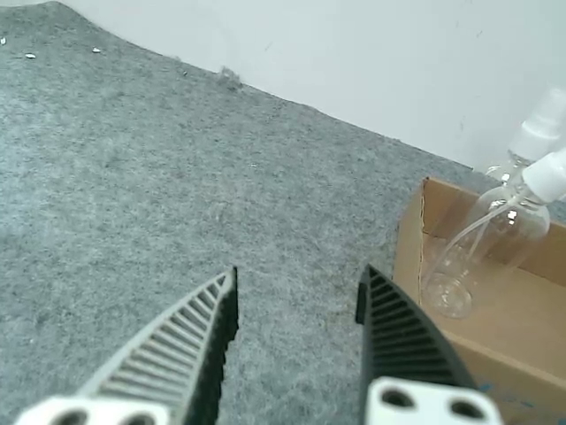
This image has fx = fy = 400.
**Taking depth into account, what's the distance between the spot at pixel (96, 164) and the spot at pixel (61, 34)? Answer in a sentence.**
The distance separating the spot at pixel (96, 164) and the spot at pixel (61, 34) is roughly 0.273 m.

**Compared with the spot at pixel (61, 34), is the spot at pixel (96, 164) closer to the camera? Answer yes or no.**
Yes.

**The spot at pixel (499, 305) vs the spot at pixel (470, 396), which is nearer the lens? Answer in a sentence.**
In the depth comparison of the spot at pixel (499, 305) and the spot at pixel (470, 396), the closer one is the spot at pixel (470, 396).

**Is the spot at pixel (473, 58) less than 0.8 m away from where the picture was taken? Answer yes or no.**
Yes.

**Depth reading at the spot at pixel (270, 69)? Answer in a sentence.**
The range from the camera to the spot at pixel (270, 69) is 0.551 m.

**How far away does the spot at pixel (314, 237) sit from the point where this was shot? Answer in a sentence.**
From where the picture was taken, the spot at pixel (314, 237) is about 0.347 m away.

